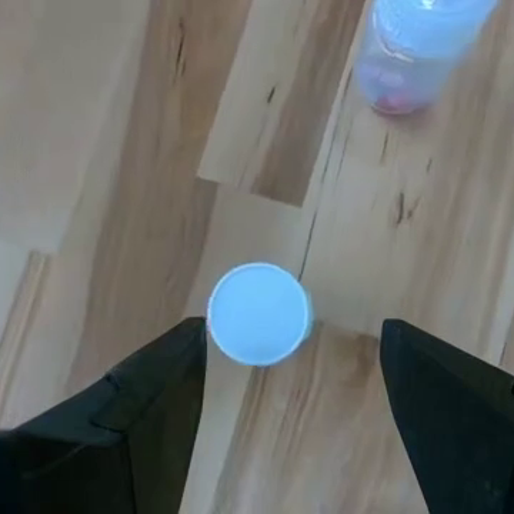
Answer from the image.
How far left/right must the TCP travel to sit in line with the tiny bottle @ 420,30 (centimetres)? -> 3.5 centimetres to the right
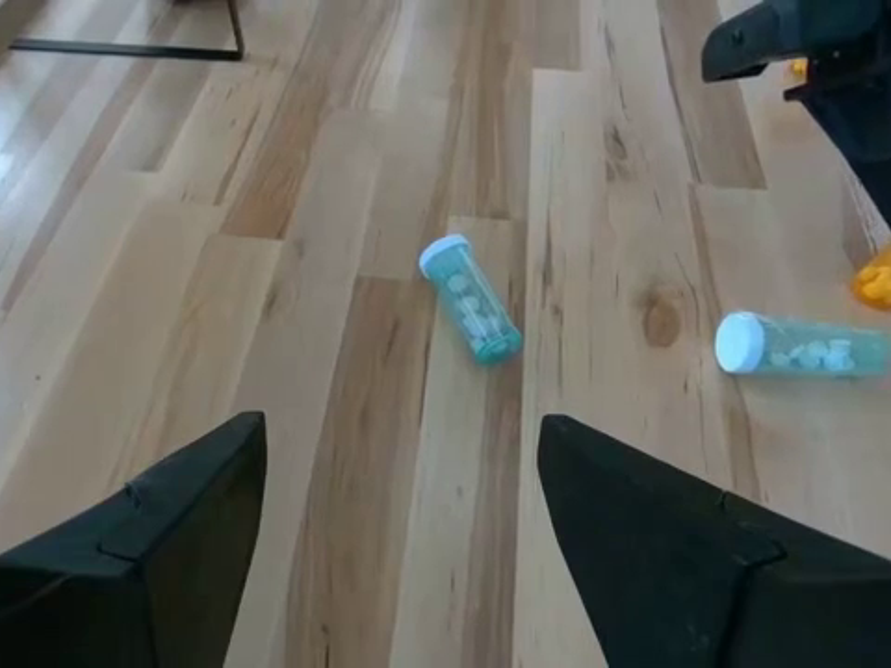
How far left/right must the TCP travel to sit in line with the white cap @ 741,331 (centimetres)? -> 15.9 centimetres to the right
